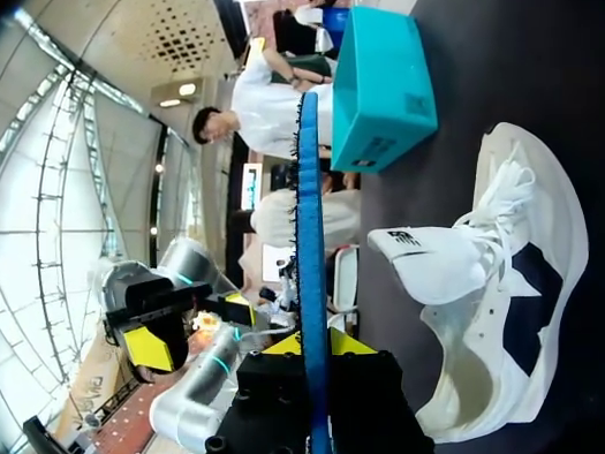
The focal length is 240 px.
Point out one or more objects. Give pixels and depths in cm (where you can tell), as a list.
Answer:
- shoe [500,290]: 11.3 cm
- insole [307,244]

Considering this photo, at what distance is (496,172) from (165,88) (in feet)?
24.658

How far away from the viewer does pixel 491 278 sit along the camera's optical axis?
119 mm

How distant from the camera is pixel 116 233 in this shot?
4262 millimetres

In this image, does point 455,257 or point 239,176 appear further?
point 239,176

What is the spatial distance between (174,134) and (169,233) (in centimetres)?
274.2

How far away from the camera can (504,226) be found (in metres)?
0.123

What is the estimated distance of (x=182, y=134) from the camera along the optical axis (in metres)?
5.867

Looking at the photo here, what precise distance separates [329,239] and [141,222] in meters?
5.352

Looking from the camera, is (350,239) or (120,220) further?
(120,220)

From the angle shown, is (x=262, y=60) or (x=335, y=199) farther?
(x=335, y=199)

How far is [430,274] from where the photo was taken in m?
0.116

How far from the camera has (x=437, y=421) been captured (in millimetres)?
132

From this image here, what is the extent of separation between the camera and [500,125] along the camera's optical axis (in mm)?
147

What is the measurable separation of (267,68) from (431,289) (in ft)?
4.536

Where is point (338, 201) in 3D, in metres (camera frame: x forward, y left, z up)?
(1.639, -0.242, 0.178)

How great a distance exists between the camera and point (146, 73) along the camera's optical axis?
4.422 metres

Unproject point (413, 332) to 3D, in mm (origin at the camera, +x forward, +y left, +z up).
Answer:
(410, -216, -207)
